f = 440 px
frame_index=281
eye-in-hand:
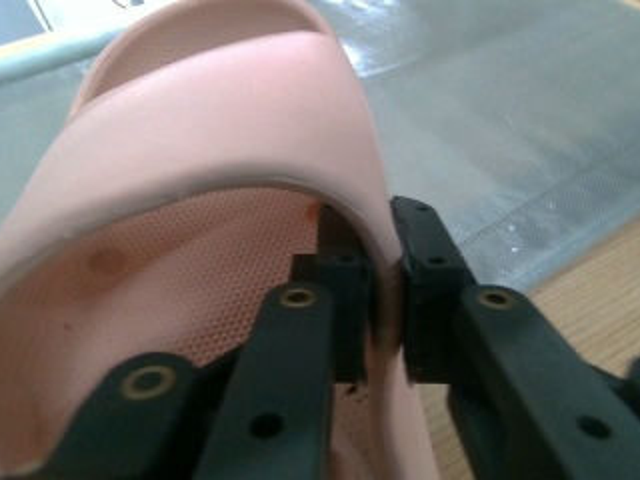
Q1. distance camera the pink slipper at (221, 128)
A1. 9.3 cm

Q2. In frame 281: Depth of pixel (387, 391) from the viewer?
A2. 9.5 cm

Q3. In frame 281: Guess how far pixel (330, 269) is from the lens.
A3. 8.2 cm

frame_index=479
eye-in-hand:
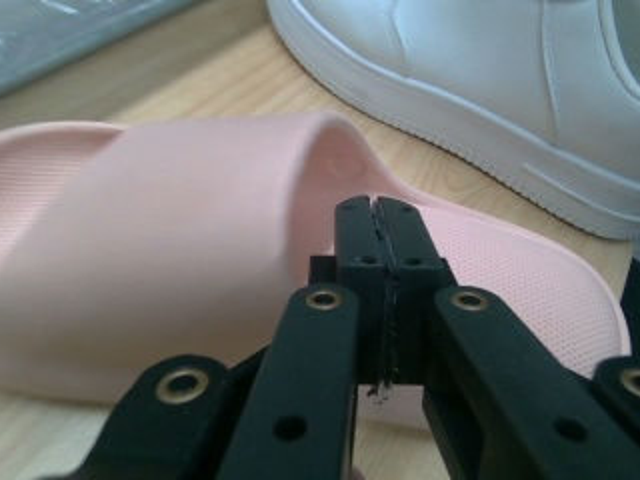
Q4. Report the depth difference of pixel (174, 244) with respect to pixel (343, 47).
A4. -12.0 cm

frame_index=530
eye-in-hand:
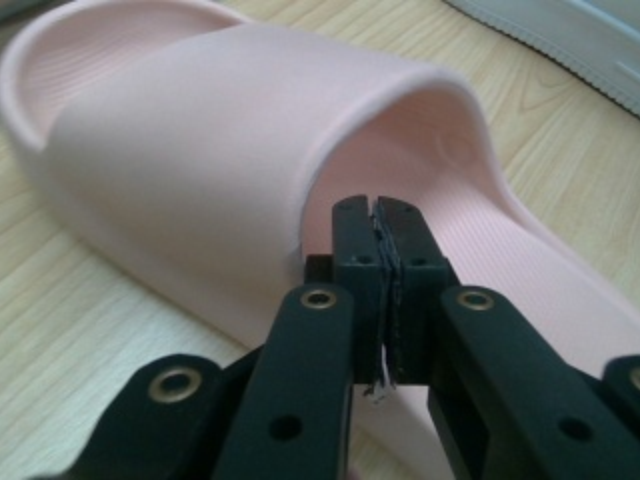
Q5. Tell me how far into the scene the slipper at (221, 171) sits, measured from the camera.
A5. 12.0 cm

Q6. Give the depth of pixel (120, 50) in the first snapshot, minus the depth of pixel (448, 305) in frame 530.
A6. 8.7 cm

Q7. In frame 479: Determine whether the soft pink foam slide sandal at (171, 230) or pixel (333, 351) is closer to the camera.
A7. pixel (333, 351)

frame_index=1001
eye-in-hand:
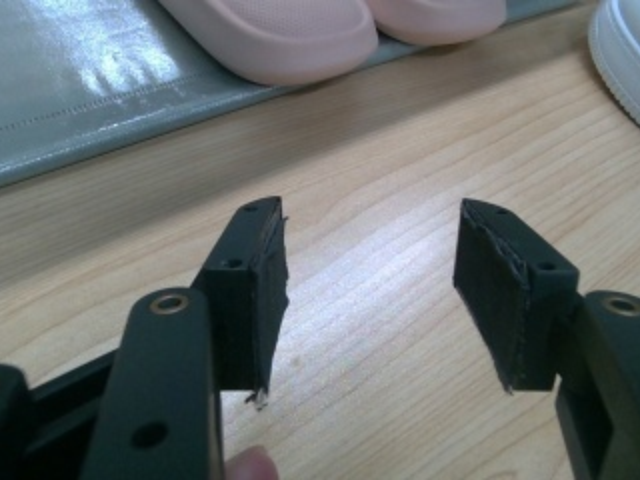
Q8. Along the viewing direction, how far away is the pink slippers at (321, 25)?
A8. 21.1 cm

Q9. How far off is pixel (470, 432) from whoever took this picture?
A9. 15.5 cm

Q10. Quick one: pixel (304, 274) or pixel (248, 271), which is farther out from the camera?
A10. pixel (304, 274)

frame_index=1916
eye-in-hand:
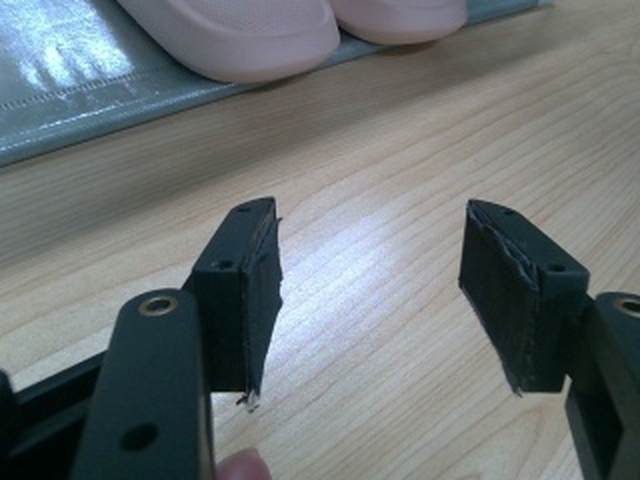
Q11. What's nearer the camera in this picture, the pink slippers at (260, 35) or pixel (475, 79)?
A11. the pink slippers at (260, 35)

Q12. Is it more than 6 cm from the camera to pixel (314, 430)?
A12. yes

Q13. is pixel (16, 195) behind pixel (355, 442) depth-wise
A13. yes

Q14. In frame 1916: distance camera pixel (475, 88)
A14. 27.5 cm

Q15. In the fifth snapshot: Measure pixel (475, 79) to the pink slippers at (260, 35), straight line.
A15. 15.4 cm

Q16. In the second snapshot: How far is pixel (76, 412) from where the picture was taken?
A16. 14.9 cm

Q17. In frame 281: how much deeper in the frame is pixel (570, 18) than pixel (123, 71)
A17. 9.7 cm

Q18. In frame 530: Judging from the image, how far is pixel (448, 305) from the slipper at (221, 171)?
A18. 7.4 cm

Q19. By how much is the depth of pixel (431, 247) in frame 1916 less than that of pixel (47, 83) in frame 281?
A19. 5.0 cm

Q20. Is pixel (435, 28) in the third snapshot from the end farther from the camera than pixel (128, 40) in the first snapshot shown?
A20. yes

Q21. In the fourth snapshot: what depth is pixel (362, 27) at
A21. 21.8 cm

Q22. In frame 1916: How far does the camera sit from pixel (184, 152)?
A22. 19.9 cm

